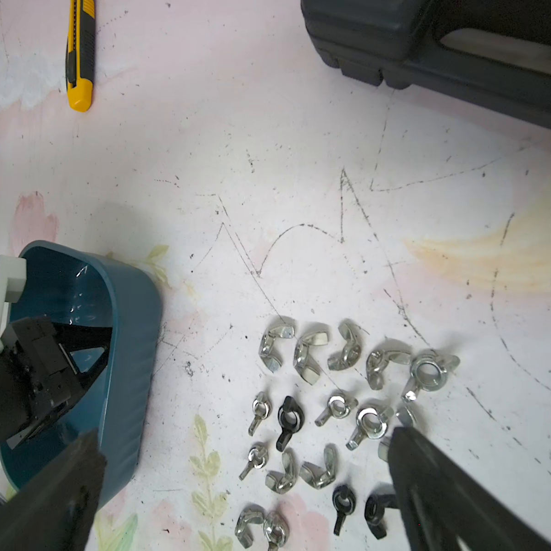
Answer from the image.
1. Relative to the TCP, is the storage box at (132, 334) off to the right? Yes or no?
no
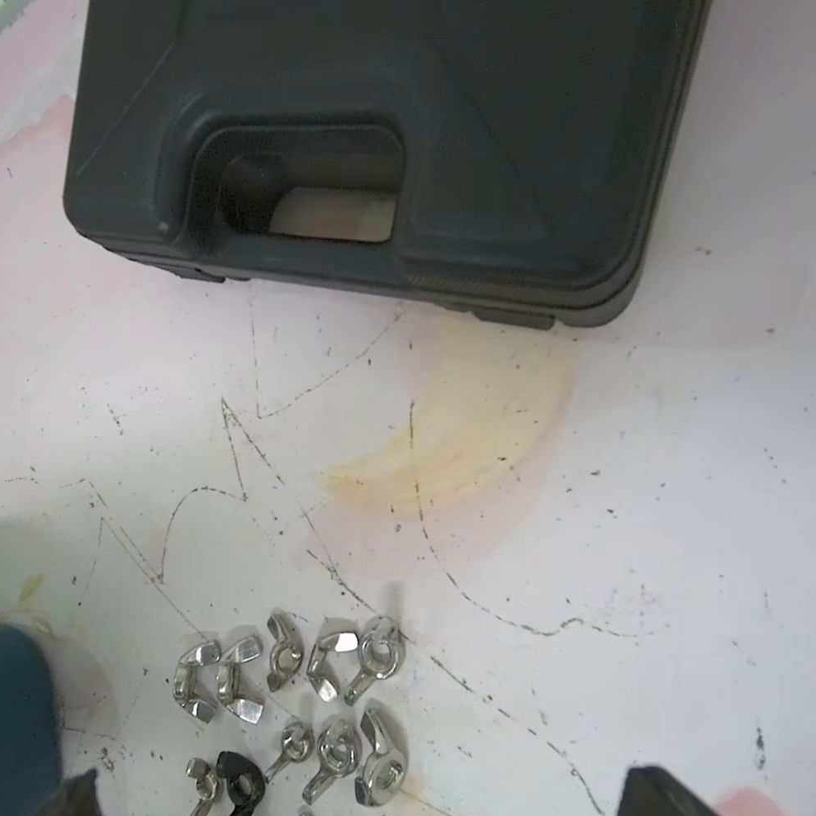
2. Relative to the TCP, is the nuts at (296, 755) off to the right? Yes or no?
no
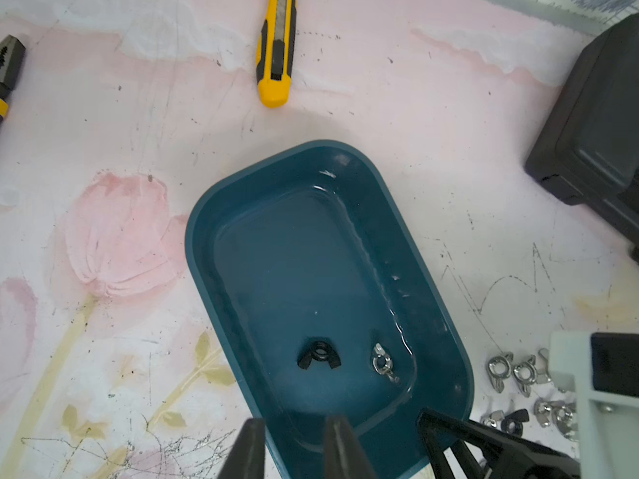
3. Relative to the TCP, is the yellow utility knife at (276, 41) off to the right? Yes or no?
no
